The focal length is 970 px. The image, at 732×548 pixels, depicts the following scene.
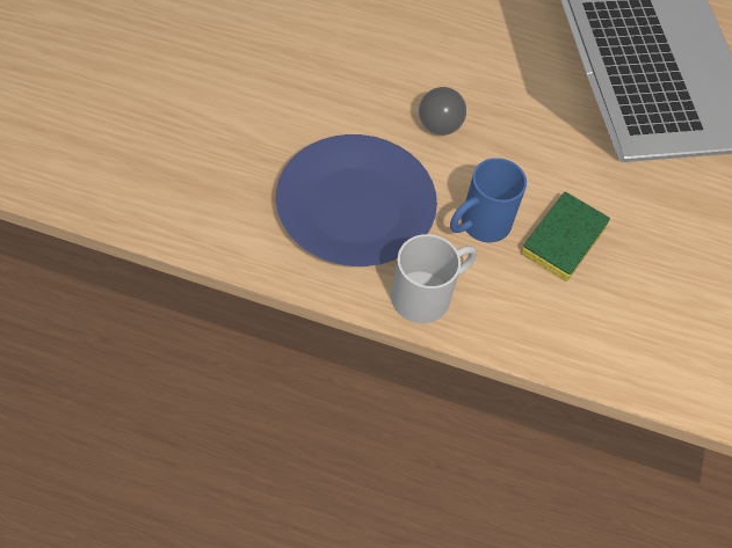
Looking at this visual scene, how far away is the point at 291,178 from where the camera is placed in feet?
4.247

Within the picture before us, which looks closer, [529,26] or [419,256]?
[419,256]

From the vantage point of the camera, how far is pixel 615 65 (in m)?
1.448

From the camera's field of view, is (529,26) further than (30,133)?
Yes

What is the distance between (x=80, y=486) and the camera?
1.860 meters

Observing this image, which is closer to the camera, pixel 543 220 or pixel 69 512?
pixel 543 220

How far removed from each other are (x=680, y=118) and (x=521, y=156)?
24.6cm

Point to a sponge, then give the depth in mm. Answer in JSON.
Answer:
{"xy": [565, 236], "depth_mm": 1268}

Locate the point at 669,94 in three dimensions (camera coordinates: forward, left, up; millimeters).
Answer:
(1425, -445, 264)

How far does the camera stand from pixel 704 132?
139.3 cm

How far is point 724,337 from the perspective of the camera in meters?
1.235

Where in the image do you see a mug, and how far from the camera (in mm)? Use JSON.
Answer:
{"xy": [427, 269], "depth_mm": 1241}

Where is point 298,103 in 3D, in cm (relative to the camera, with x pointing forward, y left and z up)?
(138.3, 9.6, 24.3)

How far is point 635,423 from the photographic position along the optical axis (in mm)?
1190

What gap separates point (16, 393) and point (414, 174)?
1063 mm

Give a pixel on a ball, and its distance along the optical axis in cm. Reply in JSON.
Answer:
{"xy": [442, 110], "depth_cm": 131.8}

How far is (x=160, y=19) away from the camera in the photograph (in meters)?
1.448

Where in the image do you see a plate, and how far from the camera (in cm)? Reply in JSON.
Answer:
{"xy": [355, 199], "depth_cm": 129.9}

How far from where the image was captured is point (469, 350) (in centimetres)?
120.0

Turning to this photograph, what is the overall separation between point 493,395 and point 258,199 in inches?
35.58

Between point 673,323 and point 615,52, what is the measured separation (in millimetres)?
454
